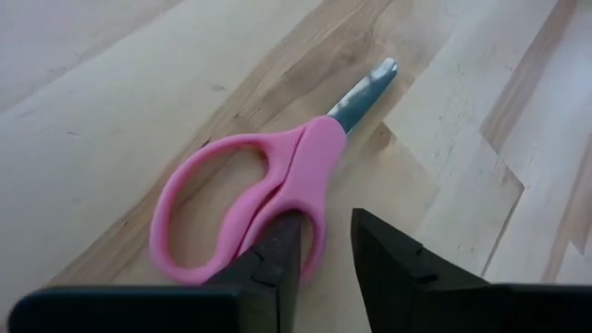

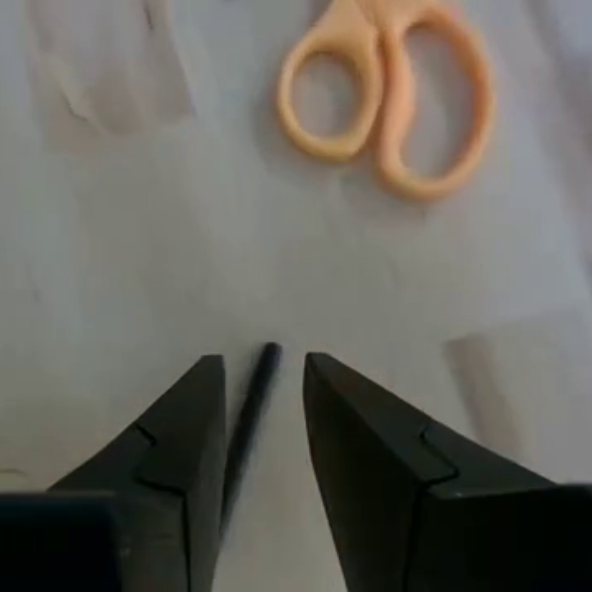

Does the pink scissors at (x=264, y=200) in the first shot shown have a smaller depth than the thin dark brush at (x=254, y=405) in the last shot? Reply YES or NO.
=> YES
